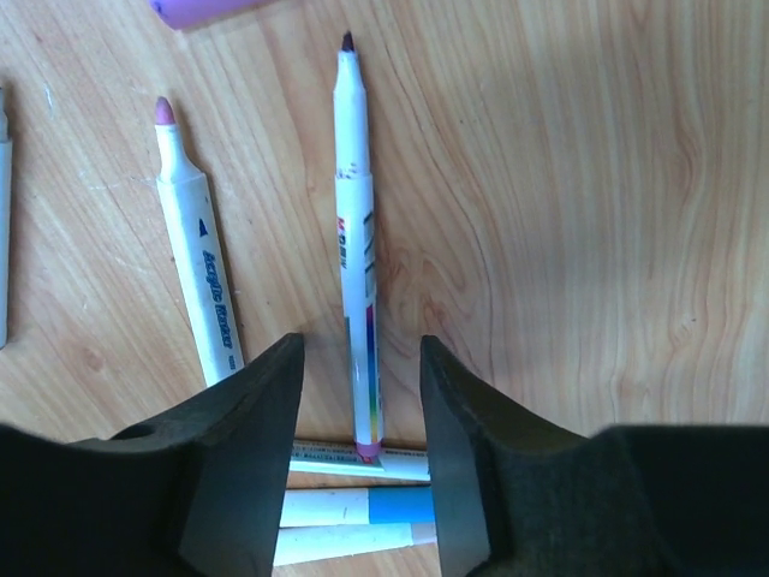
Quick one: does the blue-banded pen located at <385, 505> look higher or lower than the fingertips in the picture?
The blue-banded pen located at <385, 505> is lower in the picture.

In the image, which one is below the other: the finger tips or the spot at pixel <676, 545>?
In the image, the spot at pixel <676, 545> is below the finger tips.

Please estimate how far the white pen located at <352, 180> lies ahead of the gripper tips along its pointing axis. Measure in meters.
Roughly 0.018 m ahead of the tips.

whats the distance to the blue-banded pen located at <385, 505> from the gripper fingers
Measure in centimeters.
I'd put it at 7.4 cm.

